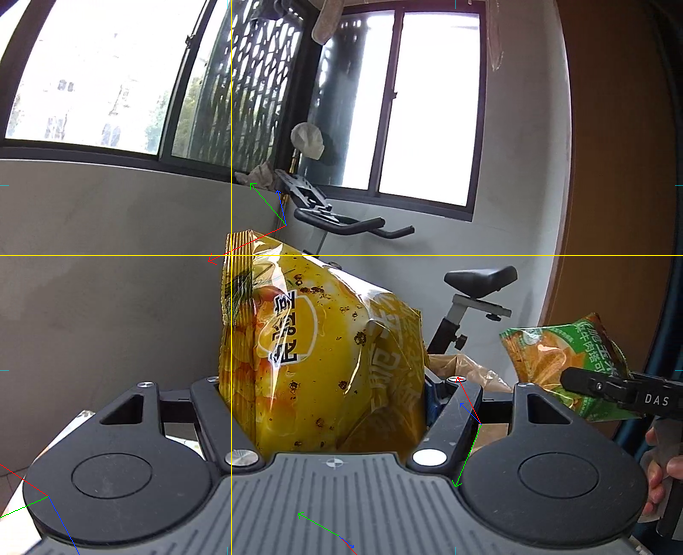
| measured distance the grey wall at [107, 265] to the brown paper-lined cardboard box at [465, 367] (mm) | 1038 |
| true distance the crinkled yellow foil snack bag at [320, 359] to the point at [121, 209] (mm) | 1066 |
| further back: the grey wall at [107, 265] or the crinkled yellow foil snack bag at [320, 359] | grey wall |
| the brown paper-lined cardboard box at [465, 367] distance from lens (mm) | 407 |
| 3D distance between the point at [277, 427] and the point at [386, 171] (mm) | 1564 |
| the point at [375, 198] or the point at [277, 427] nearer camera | point at [277, 427] |
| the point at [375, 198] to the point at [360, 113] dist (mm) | 506 |
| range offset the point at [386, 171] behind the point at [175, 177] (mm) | 490 |
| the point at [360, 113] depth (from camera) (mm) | 1526 |
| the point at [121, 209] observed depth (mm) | 851 |
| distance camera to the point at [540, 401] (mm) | 79 |
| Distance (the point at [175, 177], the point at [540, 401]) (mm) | 1210 |
